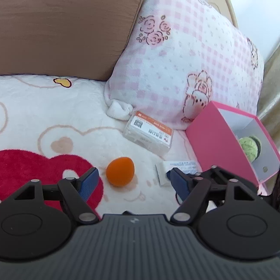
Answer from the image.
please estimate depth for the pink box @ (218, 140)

297 millimeters

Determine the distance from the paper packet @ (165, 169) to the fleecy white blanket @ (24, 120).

247 millimeters

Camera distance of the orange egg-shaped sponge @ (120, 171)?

213 millimeters

